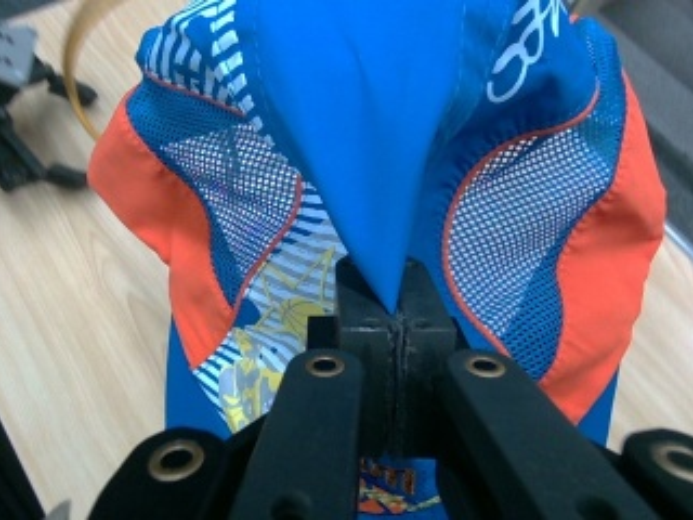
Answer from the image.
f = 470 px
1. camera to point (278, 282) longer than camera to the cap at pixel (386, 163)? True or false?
true
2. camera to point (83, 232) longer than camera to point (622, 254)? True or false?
true
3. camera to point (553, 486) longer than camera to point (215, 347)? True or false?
false
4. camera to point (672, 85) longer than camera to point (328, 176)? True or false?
true
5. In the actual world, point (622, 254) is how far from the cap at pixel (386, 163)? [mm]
70
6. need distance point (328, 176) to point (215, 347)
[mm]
66
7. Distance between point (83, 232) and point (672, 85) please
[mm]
1627
